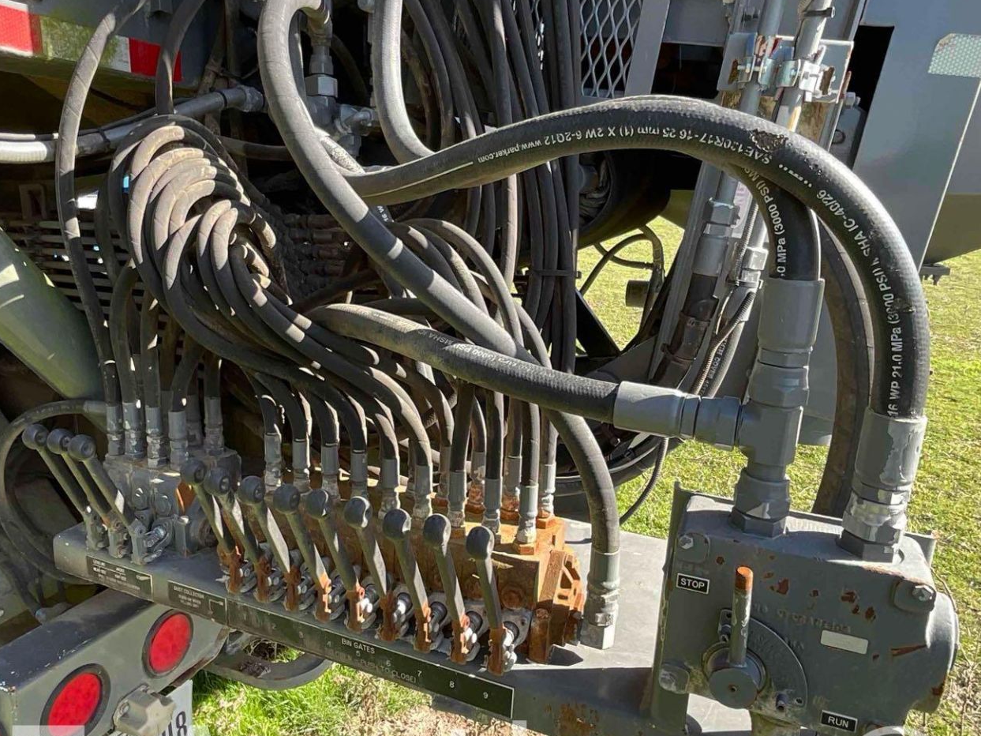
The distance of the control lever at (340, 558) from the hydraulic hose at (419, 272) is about 34.2 cm.
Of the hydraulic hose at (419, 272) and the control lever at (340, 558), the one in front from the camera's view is the hydraulic hose.
